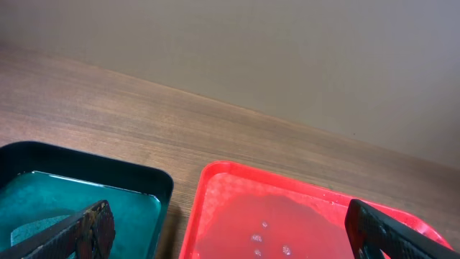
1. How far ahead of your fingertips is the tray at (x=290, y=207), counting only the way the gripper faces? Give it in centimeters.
19.7
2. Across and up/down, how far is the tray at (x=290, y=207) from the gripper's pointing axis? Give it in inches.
right: 3.6; down: 7.5
